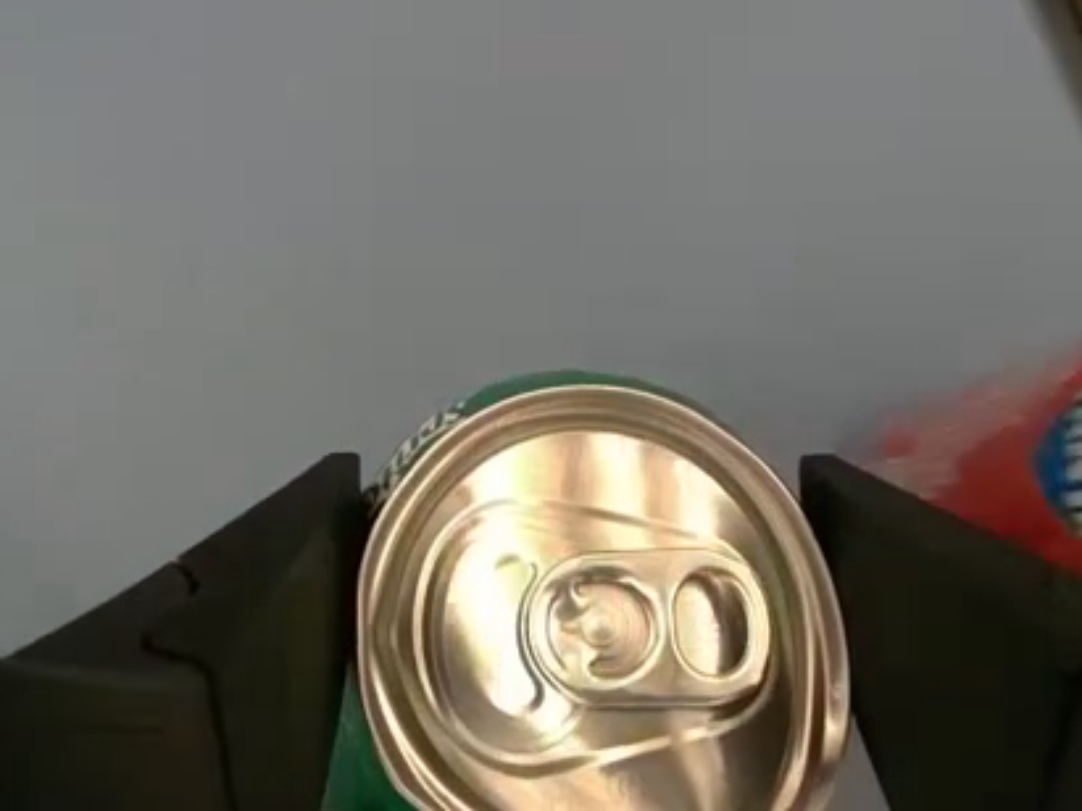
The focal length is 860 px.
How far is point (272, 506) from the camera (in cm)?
8.9
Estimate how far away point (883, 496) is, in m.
0.09
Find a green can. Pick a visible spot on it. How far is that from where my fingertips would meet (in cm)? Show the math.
Where the fingertips would meet: pixel (583, 496), depth: about 11.0 cm
Green can: pixel (593, 617), depth: about 9.2 cm
Ahead = object depth - fingertip depth = 9.2 - 11.0 = -1.8 cm
Right of the fingertips: about 0.0 cm
Down from the fingertips: about 1.0 cm
Distance = sqrt(ahead^2 + right^2 + down^2) = sqrt((-1.8)^2 + 0.0^2 + 1.0^2) = 2.1 cm
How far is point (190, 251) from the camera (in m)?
0.25
